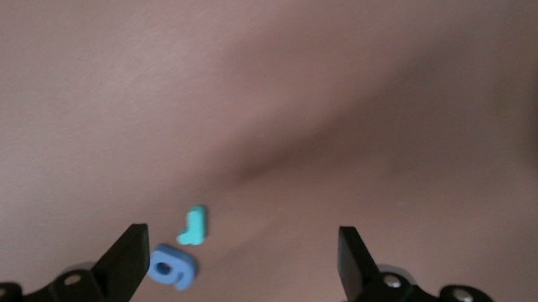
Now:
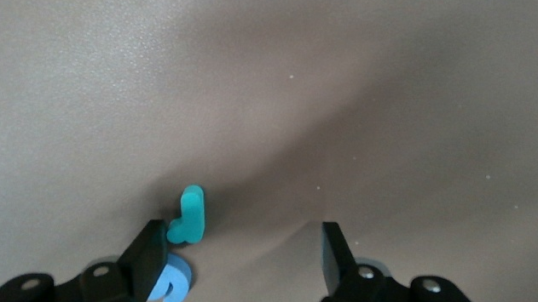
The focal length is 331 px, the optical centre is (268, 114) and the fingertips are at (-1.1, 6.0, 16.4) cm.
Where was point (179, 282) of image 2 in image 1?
[186, 272]
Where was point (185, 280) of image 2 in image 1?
[191, 270]
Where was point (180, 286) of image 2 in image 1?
[187, 274]
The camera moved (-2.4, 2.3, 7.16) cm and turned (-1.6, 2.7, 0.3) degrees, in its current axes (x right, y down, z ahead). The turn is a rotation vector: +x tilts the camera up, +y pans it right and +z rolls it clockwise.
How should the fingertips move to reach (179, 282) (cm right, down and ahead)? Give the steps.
In image 1: (186, 272)
Lens distortion: small
With the camera's turn undone = (186, 272) rotated by (1.6, -2.7, -0.3) degrees = (171, 263)
Shift in y = 263 - 282 = -19 px
Pixels from centre = 263 - 114 = 149 px
Depth = (focal length × move down - pixels from centre × move ahead) / shift = (331 × 2.3 - 149 × 7.16) / (-19) = (761.3 - 1066.84) / (-19) = -305.54 / (-19) = 16.1 cm
Right of the camera = (x - centre x) × depth / focal length = (179 - 268) × 16.1 / 331 = -4.3 cm
Down from the camera = (y - centre y) × depth / focal length = (282 - 114) × 16.1 / 331 = 8.2 cm
Offset = (right, down, depth) - fingertips = (-4.3, 8.2, 16.1) - (-1.1, 6.0, 16.4) = (-3.2, 2.2, -0.3) cm
Between the fingers? no
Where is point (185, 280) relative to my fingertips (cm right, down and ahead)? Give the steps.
In image 1: (191, 270)
Lens distortion: small
With the camera's turn undone = (191, 270) rotated by (1.6, -2.7, -0.3) degrees = (176, 261)
Shift in y = 261 - 280 = -19 px
Pixels from centre = 261 - 114 = 147 px
Depth = (focal length × move down - pixels from centre × move ahead) / shift = (331 × 2.3 - 147 × 7.16) / (-19) = (761.3 - 1052.52) / (-19) = -291.22 / (-19) = 15.3 cm
Right of the camera = (x - centre x) × depth / focal length = (185 - 268) × 15.3 / 331 = -3.8 cm
Down from the camera = (y - centre y) × depth / focal length = (280 - 114) × 15.3 / 331 = 7.7 cm
Offset = (right, down, depth) - fingertips = (-3.8, 7.7, 15.3) - (-1.1, 6.0, 16.4) = (-2.7, 1.7, -1.1) cm
Between the fingers? maybe
